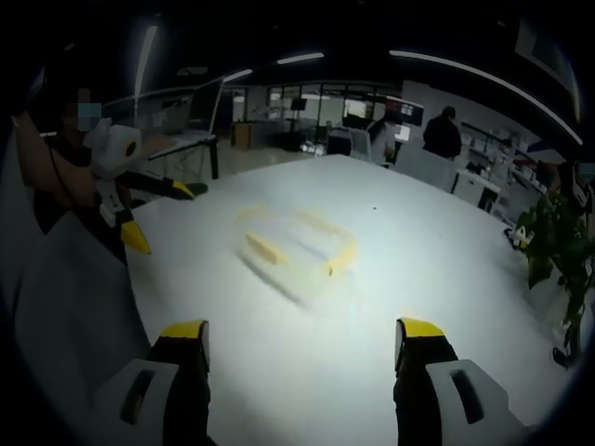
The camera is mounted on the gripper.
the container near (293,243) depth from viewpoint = 375 millimeters
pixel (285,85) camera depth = 4494 millimeters
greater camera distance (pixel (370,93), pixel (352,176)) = pixel (370,93)
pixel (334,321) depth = 240 millimeters
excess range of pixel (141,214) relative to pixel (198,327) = 347 millimeters
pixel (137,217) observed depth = 411 millimeters
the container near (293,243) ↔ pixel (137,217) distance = 449 millimeters
